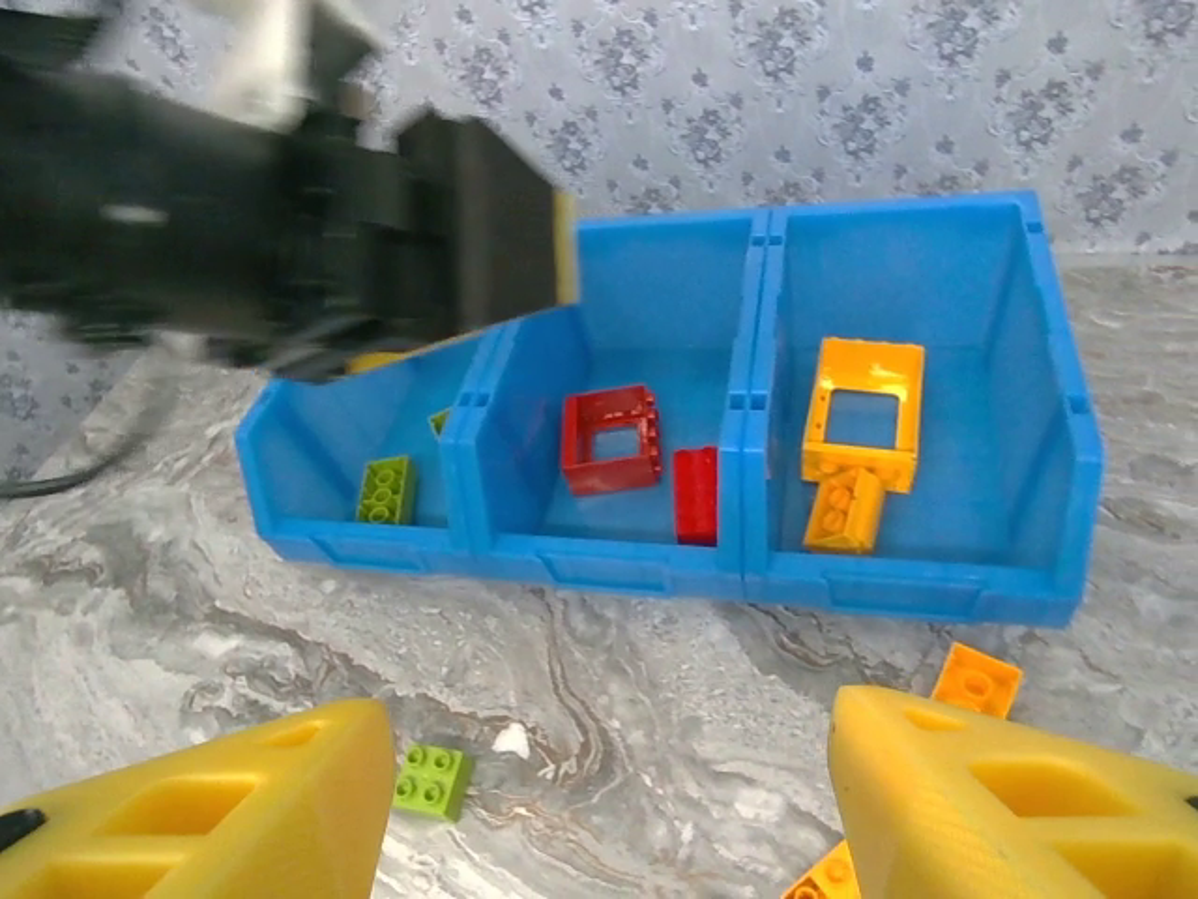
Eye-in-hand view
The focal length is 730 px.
(1) Which direction, right or left from the camera's perspective, does the orange lego @ (976, 682) travel if someone pushes it directly toward the small red lego @ (626, 407)?
Solution: left
(2) In a mirrored copy of this image, which would be further left, the small red lego @ (626, 407) or the orange lego @ (976, 682)?
Solution: the orange lego
(3) Under the rule 'ignore the orange lego @ (976, 682) unless it is the farther of it and the small red lego @ (626, 407) from the lens', is the orange lego @ (976, 682) ignored?
Solution: yes
